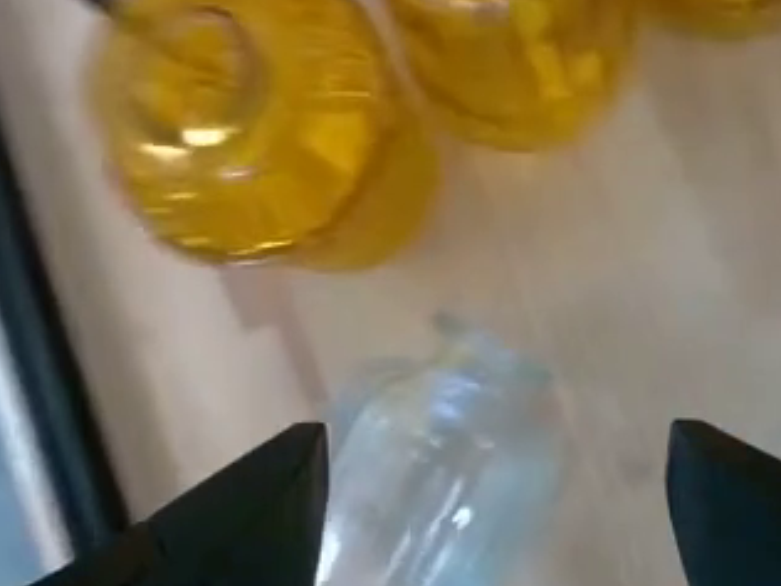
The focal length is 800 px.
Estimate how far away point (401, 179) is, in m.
0.207
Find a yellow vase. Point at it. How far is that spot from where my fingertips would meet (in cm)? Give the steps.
Where the fingertips would meet: pixel (509, 460), depth ≈ 11.0 cm
Yellow vase: pixel (273, 161), depth ≈ 16.7 cm
Ahead = object depth - fingertip depth = 16.7 - 11.0 = 5.7 cm
Right of the fingertips ≈ -4.4 cm
Down from the fingertips ≈ -5.2 cm
Distance = √(ahead² + right² + down²) = √(5.7² + (-4.4)² + (-5.2)²) = 8.9 cm
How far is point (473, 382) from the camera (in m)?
0.244
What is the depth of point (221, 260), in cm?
18.2
